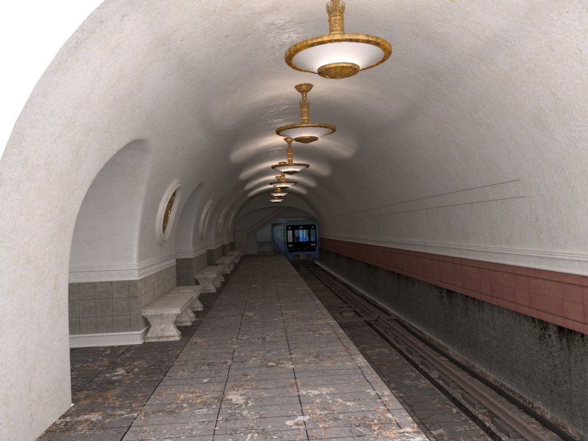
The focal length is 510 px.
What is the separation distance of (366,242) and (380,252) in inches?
86.3

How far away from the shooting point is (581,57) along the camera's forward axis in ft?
15.0

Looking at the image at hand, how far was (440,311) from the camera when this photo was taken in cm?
1100

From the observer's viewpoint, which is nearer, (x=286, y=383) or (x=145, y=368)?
(x=286, y=383)

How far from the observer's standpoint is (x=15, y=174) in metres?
3.72

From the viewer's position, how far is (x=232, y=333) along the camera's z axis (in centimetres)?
823

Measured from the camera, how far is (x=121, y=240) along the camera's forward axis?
25.4ft

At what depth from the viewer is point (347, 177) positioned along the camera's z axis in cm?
1654

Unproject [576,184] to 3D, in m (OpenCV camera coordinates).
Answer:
(3.16, -0.41, 5.69)

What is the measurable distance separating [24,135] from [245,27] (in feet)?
9.07

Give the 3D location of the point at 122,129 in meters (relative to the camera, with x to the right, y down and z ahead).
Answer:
(-1.83, -0.97, 5.45)

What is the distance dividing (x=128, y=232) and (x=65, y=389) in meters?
3.23

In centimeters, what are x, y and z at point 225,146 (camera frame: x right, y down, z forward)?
(-149, -163, 1115)

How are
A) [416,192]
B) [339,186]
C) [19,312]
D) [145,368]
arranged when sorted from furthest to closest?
[339,186] → [416,192] → [145,368] → [19,312]

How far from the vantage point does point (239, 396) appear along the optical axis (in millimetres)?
5087

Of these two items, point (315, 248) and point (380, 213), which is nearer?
point (380, 213)

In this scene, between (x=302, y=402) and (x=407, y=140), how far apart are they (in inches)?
243

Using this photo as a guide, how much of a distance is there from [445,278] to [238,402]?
6.57m

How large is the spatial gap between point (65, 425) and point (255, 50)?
4594mm

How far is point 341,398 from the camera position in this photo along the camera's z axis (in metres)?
4.90

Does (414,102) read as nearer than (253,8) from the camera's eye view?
No

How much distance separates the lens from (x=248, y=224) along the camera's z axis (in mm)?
33241

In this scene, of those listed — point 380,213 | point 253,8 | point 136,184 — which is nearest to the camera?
point 253,8
